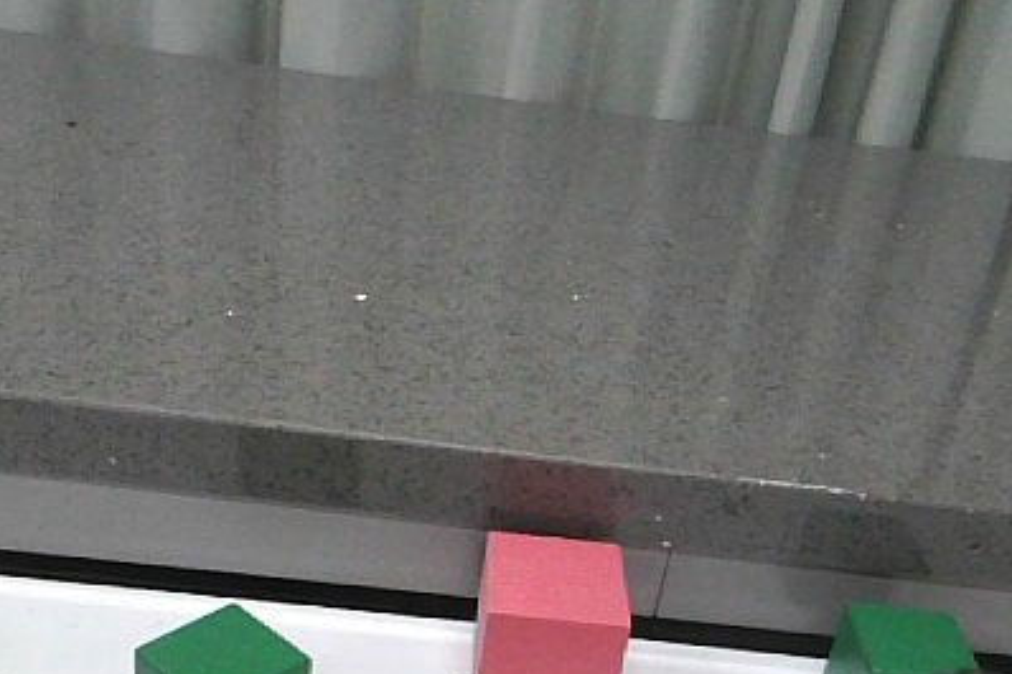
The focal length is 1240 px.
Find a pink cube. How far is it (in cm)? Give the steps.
Position in the image: (555, 614)
Opposite edges: (479, 626), (626, 641)
Span in the image = √((626 − 479)² + (641 − 626)²) = 148 px
Physical span ≈ 6.0 cm
Depth = focal length × physical span ÷ span in the image = 1240 × 6.0 ÷ 148 = 50.3 cm
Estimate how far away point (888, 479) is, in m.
0.57
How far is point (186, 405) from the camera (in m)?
0.55
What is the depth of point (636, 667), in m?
0.57
